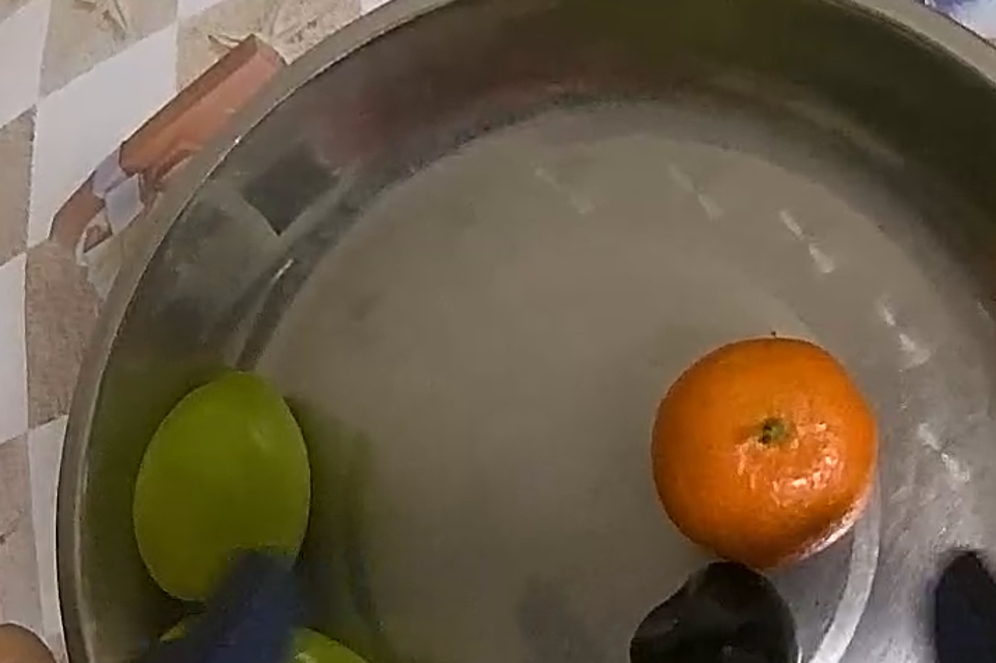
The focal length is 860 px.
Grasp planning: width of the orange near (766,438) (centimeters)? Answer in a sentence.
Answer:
The breadth of the orange near (766,438) is about 3.8 cm.
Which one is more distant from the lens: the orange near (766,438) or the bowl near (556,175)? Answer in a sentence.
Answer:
In terms of distance to the camera, between the orange near (766,438) and the bowl near (556,175) the larger belongs to the bowl.
